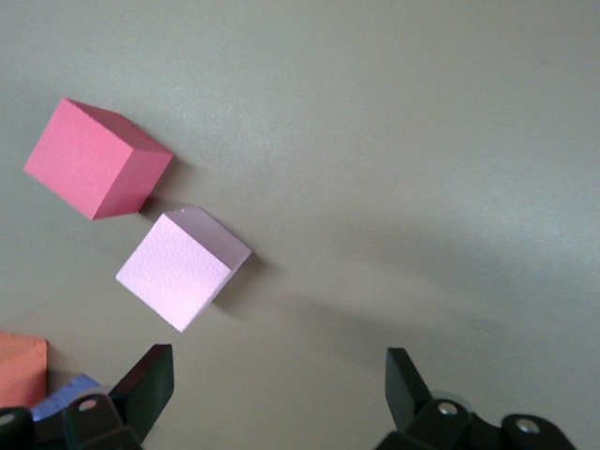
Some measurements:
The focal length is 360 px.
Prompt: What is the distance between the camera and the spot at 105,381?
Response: Approximately 33.3 cm

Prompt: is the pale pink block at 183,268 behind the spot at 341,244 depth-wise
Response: No

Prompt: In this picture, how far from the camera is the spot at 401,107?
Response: Approximately 27.9 cm

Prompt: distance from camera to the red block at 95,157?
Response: Approximately 24.4 cm

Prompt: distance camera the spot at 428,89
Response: Approximately 27.6 cm

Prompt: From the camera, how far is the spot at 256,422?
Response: Approximately 32.5 cm

